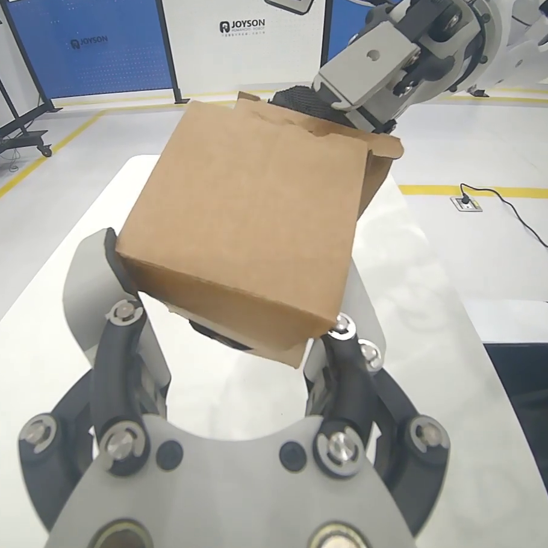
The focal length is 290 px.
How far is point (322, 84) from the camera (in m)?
0.116
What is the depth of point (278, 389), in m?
0.295
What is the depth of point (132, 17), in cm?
251.6
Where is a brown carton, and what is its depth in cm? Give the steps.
Position in the image: (239, 228)
Edges: (151, 176), (350, 255)
Span in pixels = √((350 - 151)² + (255 - 176)²) = 214 px
True span ≈ 8.0 cm
Depth = focal length · true span / span in pixels = 290 · 8.0 / 214 = 10.8 cm
